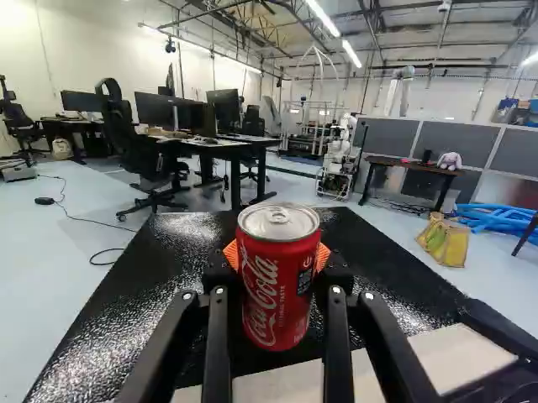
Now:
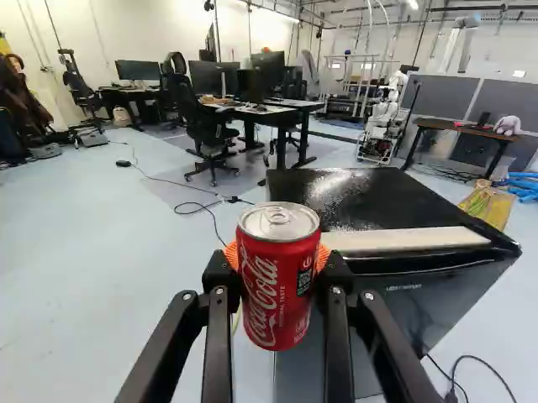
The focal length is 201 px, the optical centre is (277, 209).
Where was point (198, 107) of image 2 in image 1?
[135, 136]
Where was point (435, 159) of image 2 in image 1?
[389, 194]
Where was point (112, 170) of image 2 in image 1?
[29, 207]
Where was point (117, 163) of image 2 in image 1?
[36, 200]
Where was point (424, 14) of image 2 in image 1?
[367, 71]
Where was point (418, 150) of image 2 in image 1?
[372, 185]
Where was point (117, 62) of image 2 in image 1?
[62, 92]
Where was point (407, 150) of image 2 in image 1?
[362, 185]
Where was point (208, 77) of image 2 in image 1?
[157, 109]
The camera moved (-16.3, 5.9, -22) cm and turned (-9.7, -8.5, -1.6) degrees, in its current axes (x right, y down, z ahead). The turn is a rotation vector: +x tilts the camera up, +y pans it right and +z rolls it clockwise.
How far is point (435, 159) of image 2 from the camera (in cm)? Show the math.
Same point in image 1: (389, 194)
Lens distortion: small
Corrected for the turn = (389, 194) rotated by (9.7, 8.5, 1.6) degrees = (437, 160)
Parallax in x = 437 - 435 = 2 px, too small to triangulate
Estimated depth: about 298.4 cm
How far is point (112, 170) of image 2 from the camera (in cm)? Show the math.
Same point in image 1: (29, 207)
Lens distortion: too large to triangulate
Estimated depth: about 258.9 cm
